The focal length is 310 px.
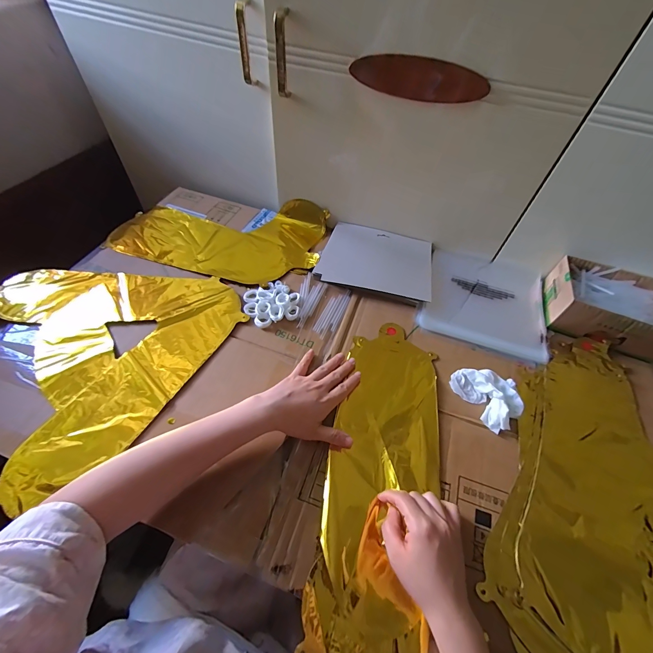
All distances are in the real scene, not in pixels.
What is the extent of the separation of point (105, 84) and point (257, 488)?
990mm

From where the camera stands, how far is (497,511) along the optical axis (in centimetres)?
37.6

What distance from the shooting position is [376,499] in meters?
0.37

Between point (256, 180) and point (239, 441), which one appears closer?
point (239, 441)

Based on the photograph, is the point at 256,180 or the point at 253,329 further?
the point at 256,180

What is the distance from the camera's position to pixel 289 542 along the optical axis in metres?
0.35

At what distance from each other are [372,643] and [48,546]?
0.973 ft

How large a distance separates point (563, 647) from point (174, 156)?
1344 millimetres

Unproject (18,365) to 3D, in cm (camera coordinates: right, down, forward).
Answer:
(-43.9, 5.5, 44.8)

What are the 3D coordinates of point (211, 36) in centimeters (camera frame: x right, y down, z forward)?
(-36.0, -91.2, 98.9)

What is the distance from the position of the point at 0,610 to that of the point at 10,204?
885 millimetres

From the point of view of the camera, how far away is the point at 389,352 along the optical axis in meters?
0.50

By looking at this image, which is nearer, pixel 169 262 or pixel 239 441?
pixel 239 441

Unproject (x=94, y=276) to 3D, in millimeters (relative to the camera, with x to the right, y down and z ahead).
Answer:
(-398, -86, 539)

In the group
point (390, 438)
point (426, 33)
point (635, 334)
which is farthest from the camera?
point (426, 33)

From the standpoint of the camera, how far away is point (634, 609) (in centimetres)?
33.1

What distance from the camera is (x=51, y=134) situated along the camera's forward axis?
2.680 ft

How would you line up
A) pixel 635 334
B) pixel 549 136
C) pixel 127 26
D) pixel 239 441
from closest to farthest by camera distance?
pixel 239 441, pixel 635 334, pixel 549 136, pixel 127 26

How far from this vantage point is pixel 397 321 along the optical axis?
53.3 cm

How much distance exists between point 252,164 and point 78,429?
112.9 centimetres

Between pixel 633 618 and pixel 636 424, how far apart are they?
0.800 ft

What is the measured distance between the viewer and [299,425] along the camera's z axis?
38.3cm

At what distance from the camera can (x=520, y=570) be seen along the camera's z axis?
0.34 meters
